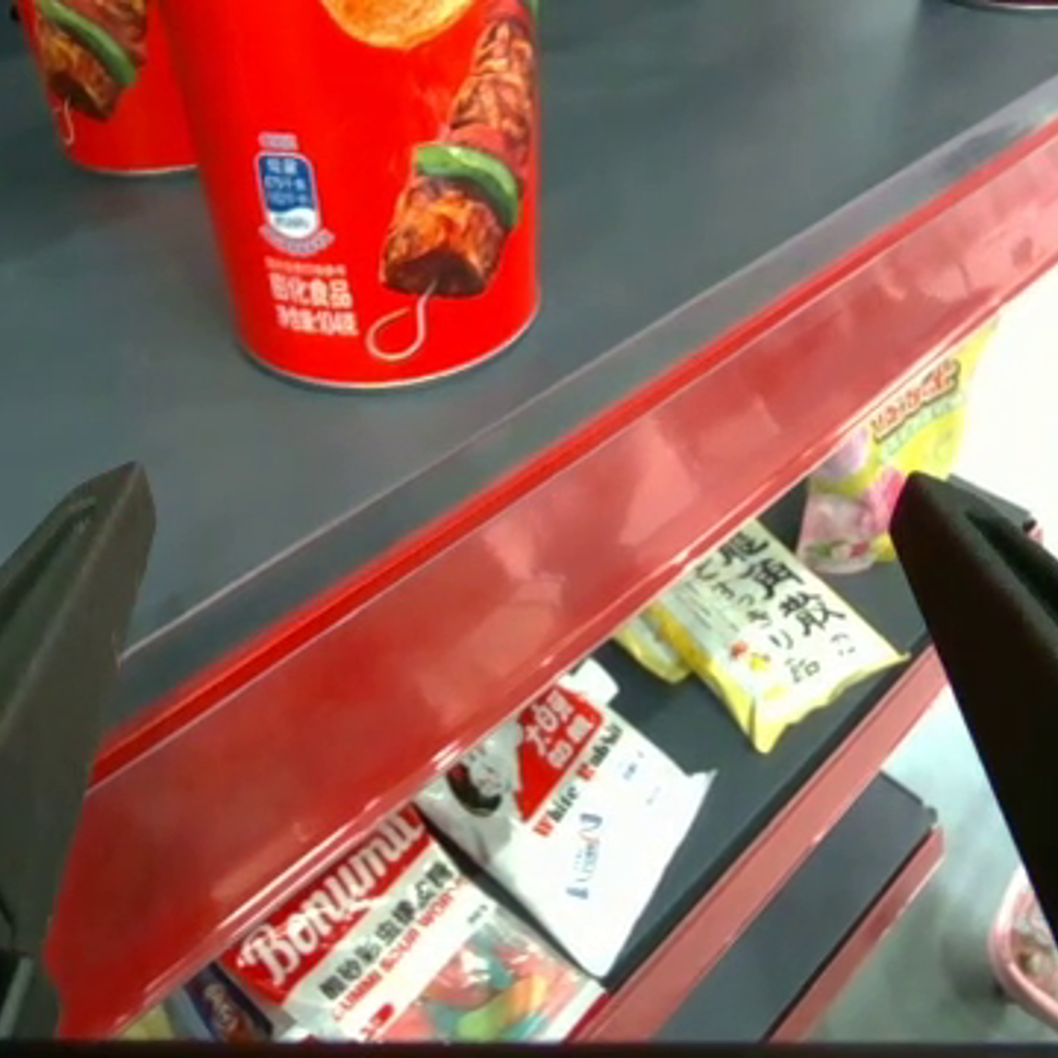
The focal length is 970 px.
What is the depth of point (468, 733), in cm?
17.6
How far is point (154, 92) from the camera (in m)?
0.257
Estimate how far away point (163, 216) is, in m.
0.257
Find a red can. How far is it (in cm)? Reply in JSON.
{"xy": [362, 98], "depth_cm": 15.5}
